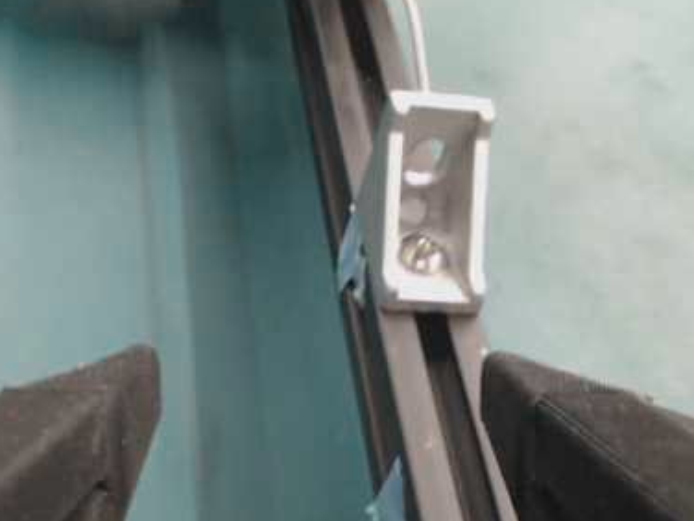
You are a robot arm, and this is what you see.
Before I do anything, I need to know how wide the white corner bracket seen at (421, 202) is. Roughly is fine.
0.02m or so.
Could you tell me how long the white corner bracket seen at (421, 202) is in the real world? Roughly is fine.
around 0.04m
what depth is the white corner bracket seen at (421, 202) at
Roughly is fine.
About 0.22m from the camera.
